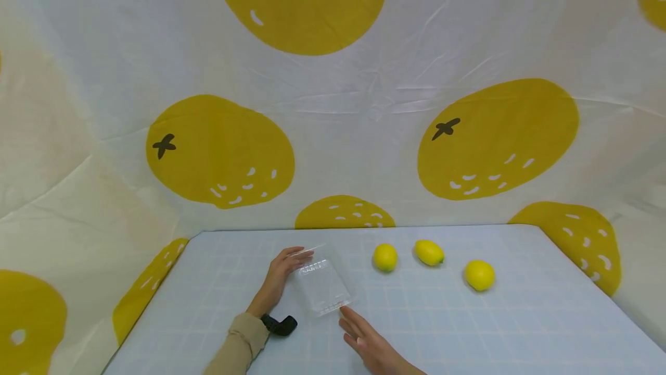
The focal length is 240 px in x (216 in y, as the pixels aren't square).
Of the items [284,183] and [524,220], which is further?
[524,220]

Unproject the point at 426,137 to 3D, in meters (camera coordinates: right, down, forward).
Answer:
(0.203, -0.120, 0.530)

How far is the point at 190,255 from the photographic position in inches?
25.31

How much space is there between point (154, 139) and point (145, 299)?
38.0 cm

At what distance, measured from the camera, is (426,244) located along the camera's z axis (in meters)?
0.61

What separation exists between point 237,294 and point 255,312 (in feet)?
0.40

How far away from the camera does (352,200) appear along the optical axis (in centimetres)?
65.8

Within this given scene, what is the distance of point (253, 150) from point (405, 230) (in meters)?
0.48

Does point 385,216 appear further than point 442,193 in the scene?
Yes

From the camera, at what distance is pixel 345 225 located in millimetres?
738

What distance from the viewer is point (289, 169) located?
1.942 ft

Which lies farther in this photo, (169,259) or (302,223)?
(302,223)

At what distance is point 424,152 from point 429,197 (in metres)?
0.16

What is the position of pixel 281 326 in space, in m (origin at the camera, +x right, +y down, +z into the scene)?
(-0.102, 0.299, 0.463)

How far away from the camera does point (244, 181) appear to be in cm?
60.9

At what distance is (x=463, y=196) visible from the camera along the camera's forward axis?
2.112 ft

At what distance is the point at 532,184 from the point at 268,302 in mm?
706

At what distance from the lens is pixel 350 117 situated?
50.1 cm

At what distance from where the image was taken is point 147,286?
51.7 cm

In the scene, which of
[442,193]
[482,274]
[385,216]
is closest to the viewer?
[482,274]

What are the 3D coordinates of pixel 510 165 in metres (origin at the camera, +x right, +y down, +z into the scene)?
(0.420, -0.057, 0.575)

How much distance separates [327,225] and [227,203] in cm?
29.1

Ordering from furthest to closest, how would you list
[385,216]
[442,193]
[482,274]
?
[385,216]
[442,193]
[482,274]
